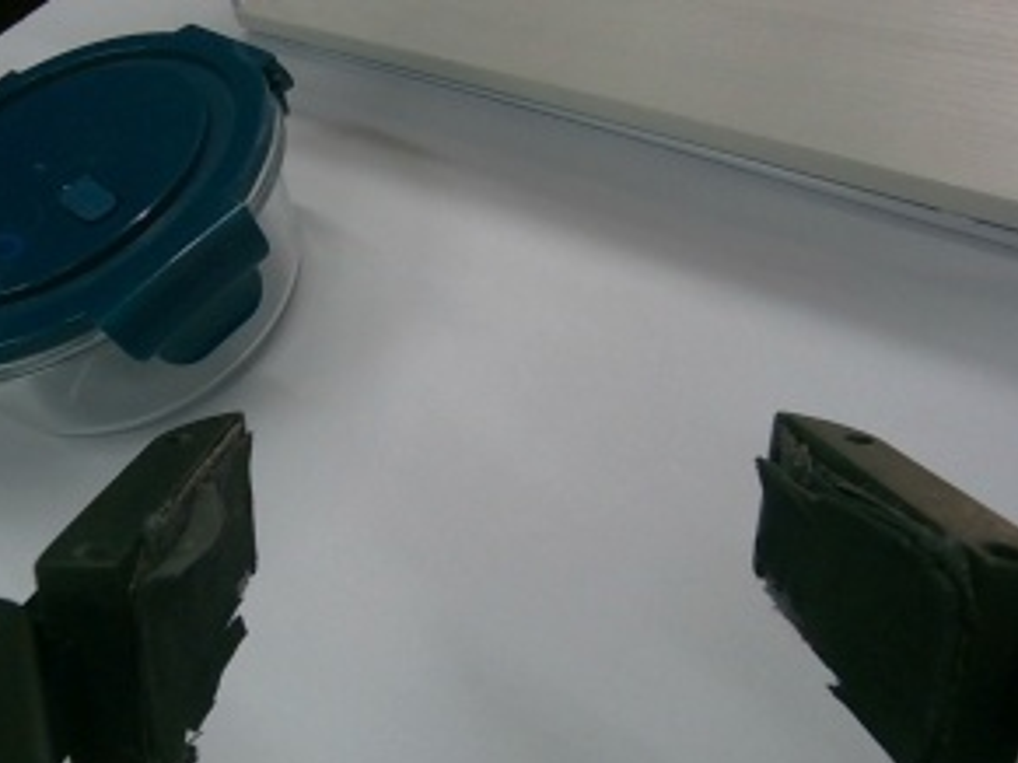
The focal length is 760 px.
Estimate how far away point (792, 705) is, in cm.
16.9
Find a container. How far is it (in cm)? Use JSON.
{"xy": [71, 225], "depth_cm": 21.3}
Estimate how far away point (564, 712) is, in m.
0.179
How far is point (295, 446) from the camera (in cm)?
23.9
